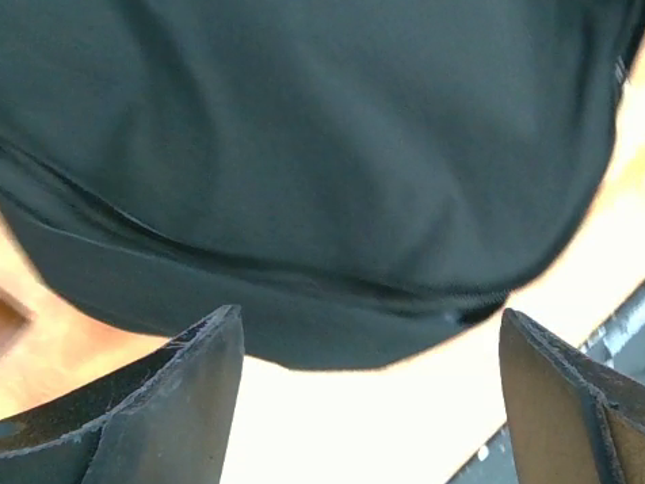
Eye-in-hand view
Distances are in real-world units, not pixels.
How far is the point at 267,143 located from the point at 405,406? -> 15cm
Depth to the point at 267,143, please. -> 24cm
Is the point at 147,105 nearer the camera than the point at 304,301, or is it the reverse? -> The point at 147,105
